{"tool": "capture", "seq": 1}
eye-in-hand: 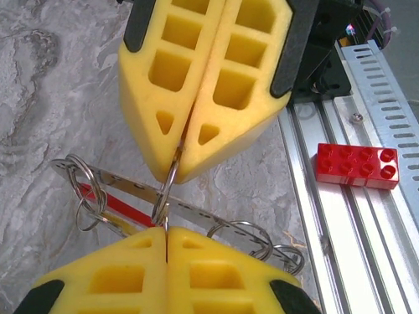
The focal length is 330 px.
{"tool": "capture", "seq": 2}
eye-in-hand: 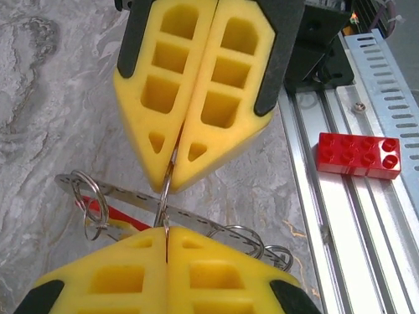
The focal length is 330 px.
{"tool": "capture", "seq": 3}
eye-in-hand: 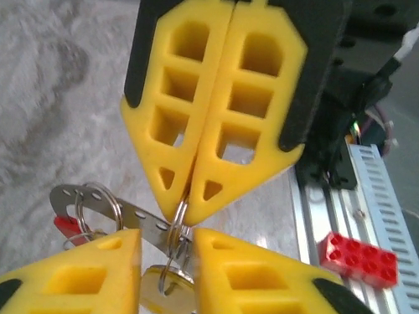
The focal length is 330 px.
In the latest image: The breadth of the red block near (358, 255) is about 37 mm.
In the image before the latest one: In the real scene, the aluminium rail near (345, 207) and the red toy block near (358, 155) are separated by 48 mm, point to point.
